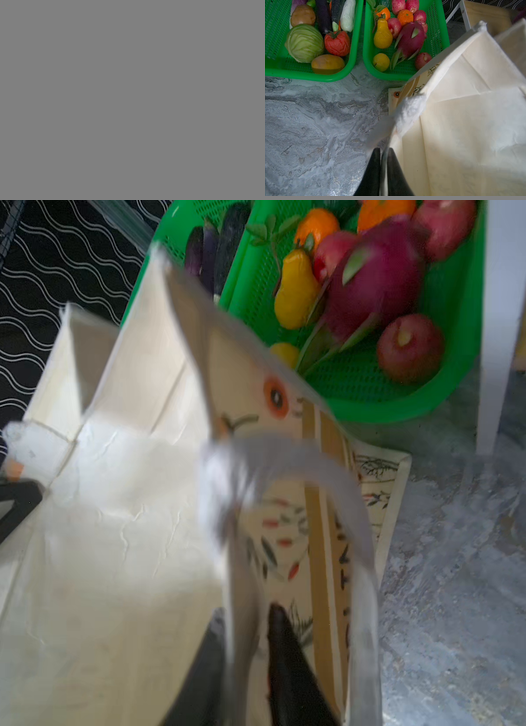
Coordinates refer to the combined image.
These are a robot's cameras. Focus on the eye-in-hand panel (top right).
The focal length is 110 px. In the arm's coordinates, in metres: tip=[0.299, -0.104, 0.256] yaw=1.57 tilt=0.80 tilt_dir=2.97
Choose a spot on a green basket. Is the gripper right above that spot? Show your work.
Green basket: pixel (438, 34)
Spot straight below the gripper: (383, 155)
Offset right in the image ≈ 0.220 m
Offset up in the image ≈ 0.306 m
Image right, in the arm's axes = (cos(yaw), sin(yaw)) = (cos(1.57), sin(1.57)) = (0.001, 1.000)
Image up, in the arm's axes = (-sin(yaw), cos(yaw)) = (-1.000, 0.001)
Move = offset right × image right + offset up × image up = 0.220 × (0.001, 1.000) + 0.306 × (-1.000, 0.001) = (-0.306, 0.220) m
New position = tip + move = (0.299, -0.104) + (-0.306, 0.220) = (-0.007, 0.116) m
Length of the move = √((-0.306)² + 0.220²) = 0.377 m
Lined up (within 0.02 m)? 0.377 ≥ 0.02, so no
